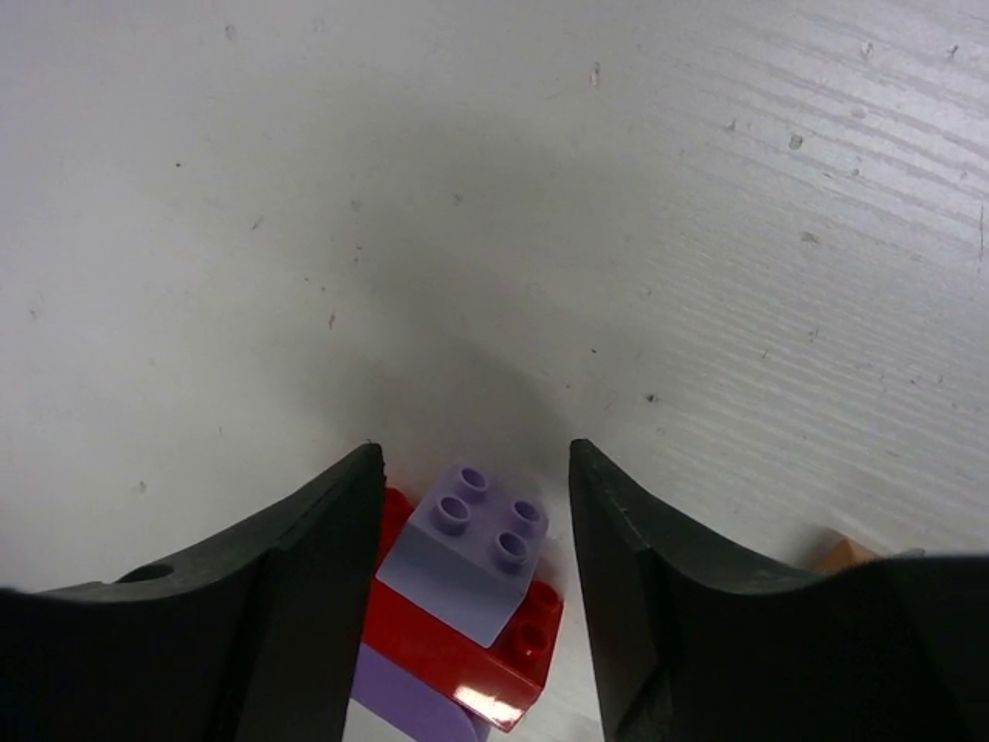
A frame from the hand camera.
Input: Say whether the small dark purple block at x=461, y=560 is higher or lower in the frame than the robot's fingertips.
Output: lower
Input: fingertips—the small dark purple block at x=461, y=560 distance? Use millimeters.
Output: 25 mm
